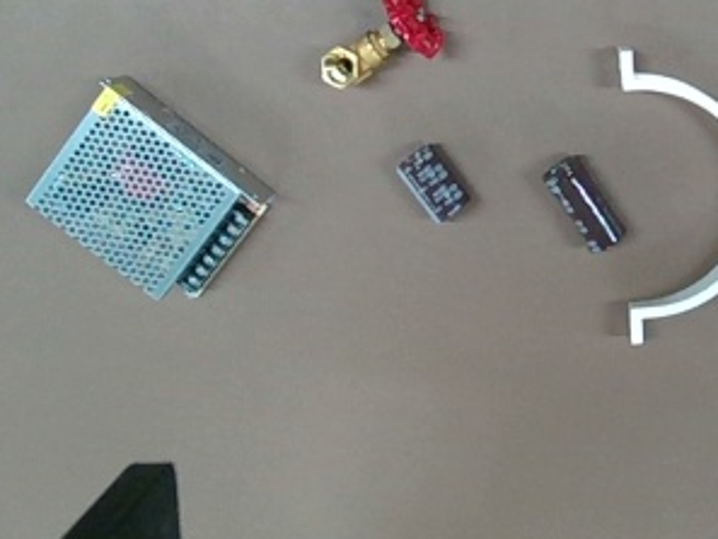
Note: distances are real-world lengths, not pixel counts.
[INFO] point-to-point distance the spot at pixel (658, 484)–the spot at pixel (409, 47): 14.2 in
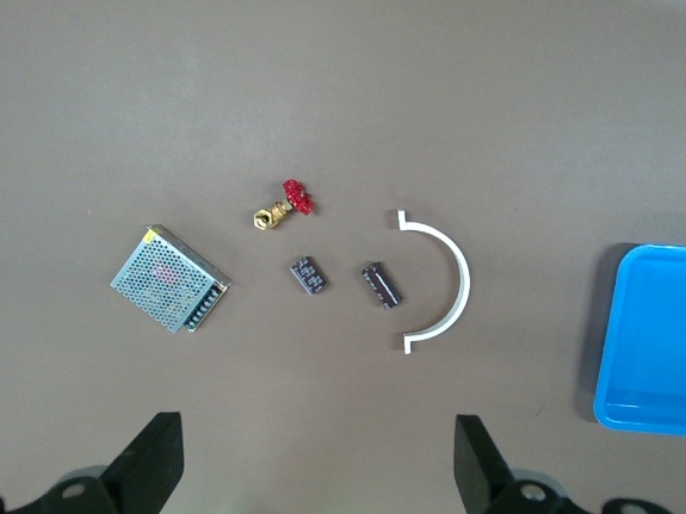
[INFO] point-to-point distance the spot at pixel (236, 94)–the spot at pixel (161, 299): 11.6 in
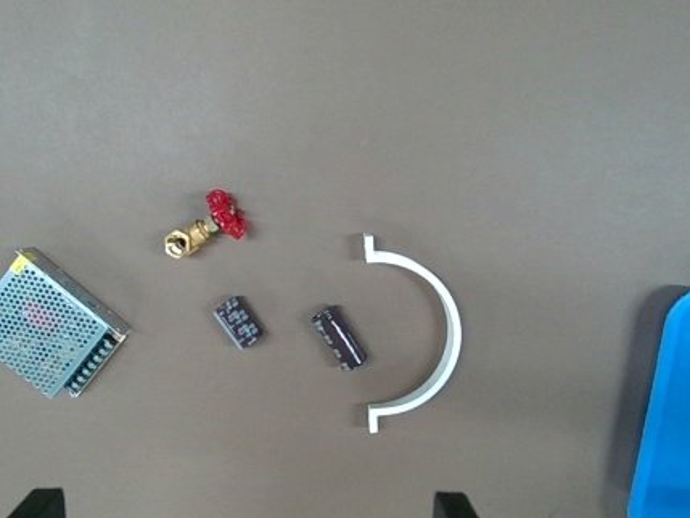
[INFO] point-to-point distance the spot at pixel (135, 473)–the spot at pixel (602, 272): 20.6 in
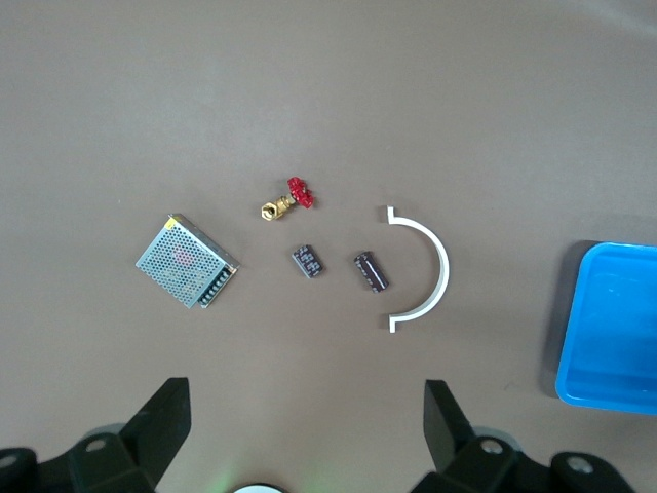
[INFO] point-to-point distance the spot at pixel (431, 362)–the spot at pixel (219, 267): 14.8 in
